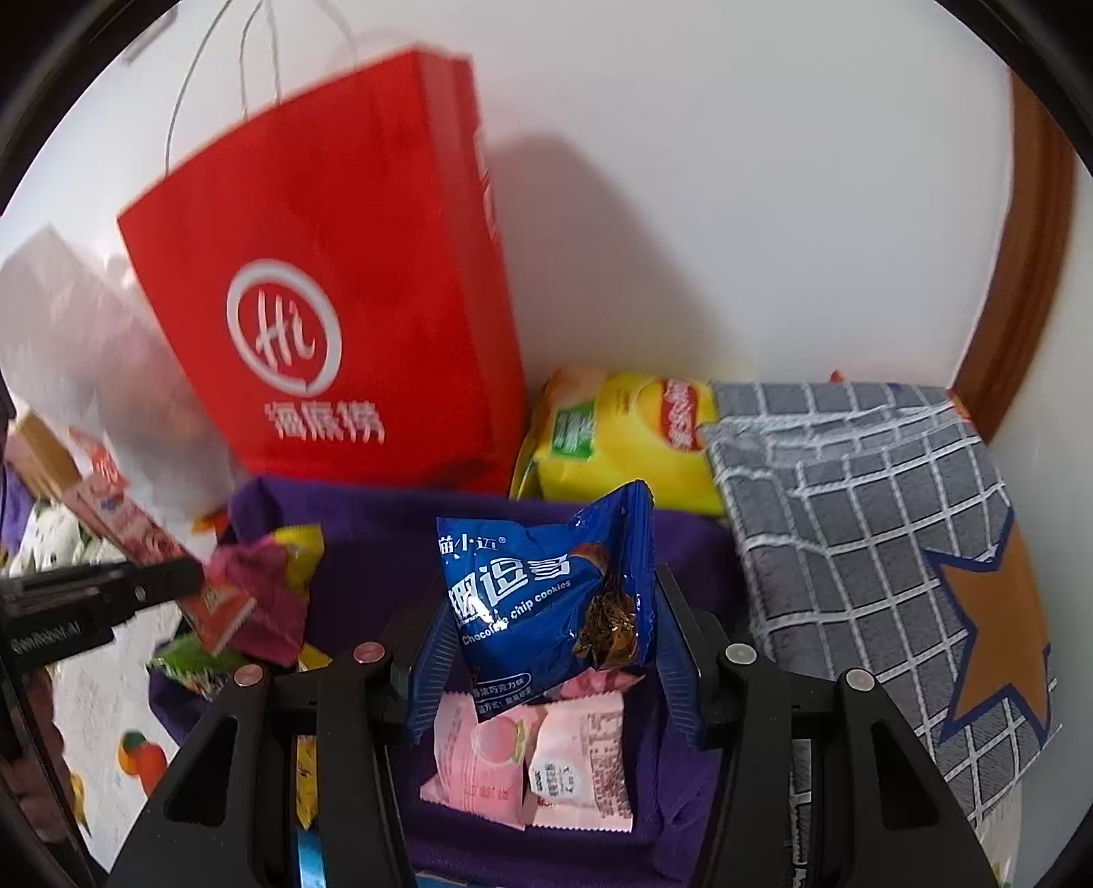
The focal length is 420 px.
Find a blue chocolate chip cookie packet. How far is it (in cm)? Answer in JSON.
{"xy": [548, 602], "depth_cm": 9.7}
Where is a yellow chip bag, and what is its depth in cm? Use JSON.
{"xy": [601, 433], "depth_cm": 26.6}
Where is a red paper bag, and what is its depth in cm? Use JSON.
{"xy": [316, 263], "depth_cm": 15.3}
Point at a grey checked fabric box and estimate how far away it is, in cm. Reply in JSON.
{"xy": [837, 482], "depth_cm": 23.3}
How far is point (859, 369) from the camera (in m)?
0.308
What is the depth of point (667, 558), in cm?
22.1
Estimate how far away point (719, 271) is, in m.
0.268
